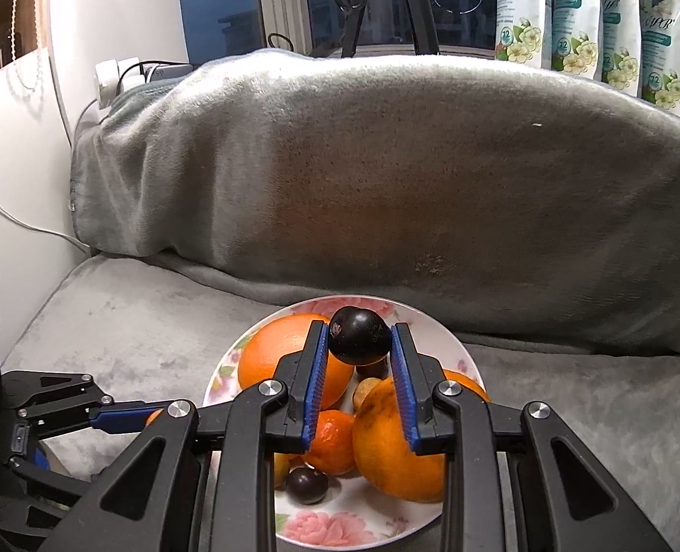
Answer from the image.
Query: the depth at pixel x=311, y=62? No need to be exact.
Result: 16 cm
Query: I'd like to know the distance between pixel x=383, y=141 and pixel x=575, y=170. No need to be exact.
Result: 11 cm
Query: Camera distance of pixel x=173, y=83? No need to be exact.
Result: 21 cm
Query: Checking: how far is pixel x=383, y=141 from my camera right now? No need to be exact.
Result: 15 cm
